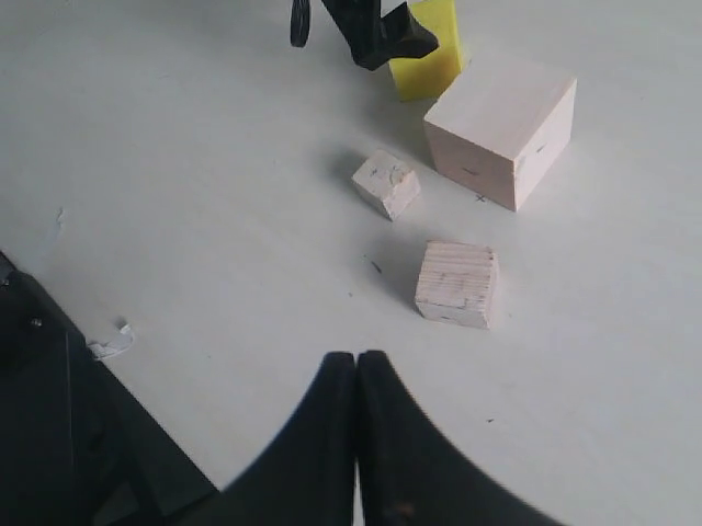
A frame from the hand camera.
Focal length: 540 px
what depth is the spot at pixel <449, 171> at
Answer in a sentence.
The camera is 46.6 centimetres from the spot at pixel <449, 171>.
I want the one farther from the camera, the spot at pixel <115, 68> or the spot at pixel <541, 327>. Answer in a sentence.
That would be the spot at pixel <115, 68>.
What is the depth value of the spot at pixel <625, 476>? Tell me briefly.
Depth: 35.2 centimetres.
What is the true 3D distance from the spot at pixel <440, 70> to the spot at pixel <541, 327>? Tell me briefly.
Close to 24.0 centimetres.
